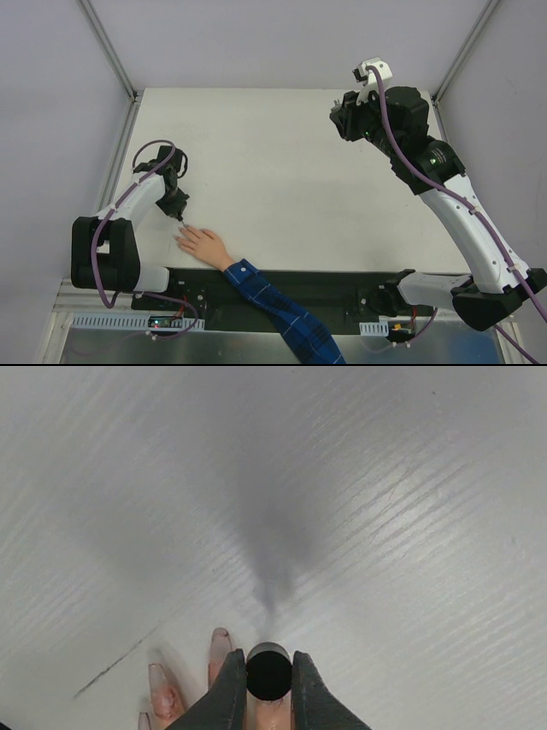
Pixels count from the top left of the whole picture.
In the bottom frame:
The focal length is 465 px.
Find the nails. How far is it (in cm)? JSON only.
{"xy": [220, 637], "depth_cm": 18.0}
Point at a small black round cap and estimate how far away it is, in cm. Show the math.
Position in the image: (269, 672)
Opposite edges: (246, 671), (291, 671)
Apparent span = 291 - 246 = 45 px
Real span ≈ 1.2 cm
Depth = focal length × real span / apparent span = 465 × 1.2 / 45 = 12.4 cm
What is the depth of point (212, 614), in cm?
17.7
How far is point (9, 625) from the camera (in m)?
0.186
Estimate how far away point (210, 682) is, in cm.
18.0
